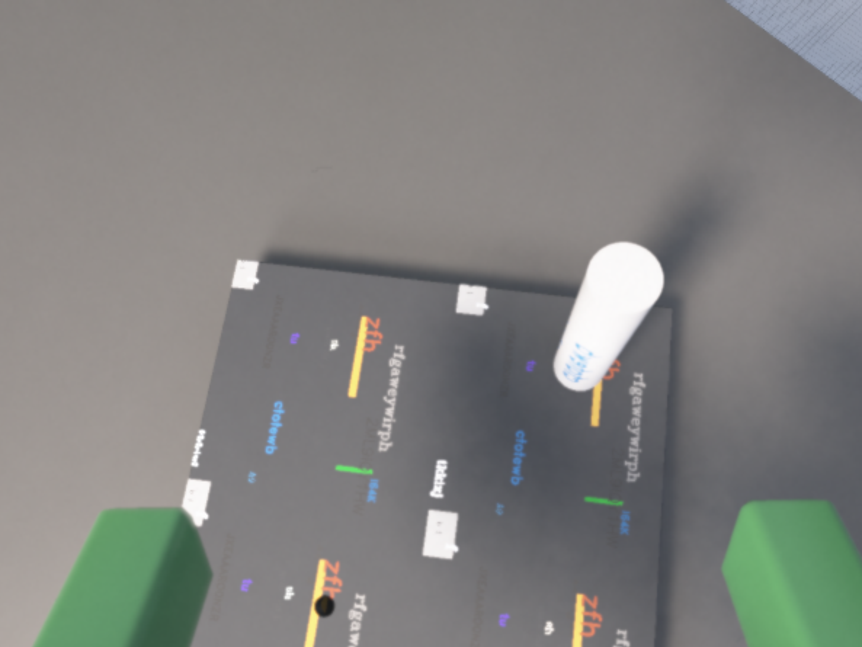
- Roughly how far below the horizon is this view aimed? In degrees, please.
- 72°
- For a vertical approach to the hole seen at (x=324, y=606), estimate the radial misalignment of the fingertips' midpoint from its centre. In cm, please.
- 4 cm
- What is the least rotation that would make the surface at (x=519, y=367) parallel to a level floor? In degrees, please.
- 0°
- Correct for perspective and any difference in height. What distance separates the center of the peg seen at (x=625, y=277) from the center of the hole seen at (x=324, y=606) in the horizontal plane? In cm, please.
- 9 cm
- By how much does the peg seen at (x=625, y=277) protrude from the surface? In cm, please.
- 6 cm
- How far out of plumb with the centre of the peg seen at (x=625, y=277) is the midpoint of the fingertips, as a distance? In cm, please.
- 5 cm
